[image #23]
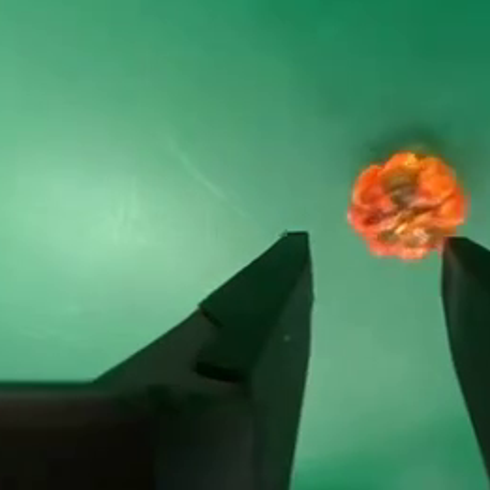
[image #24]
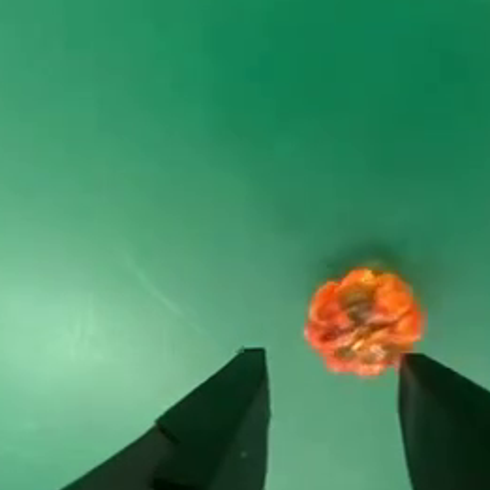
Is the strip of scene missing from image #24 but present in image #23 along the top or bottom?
bottom
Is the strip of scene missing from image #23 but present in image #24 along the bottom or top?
top
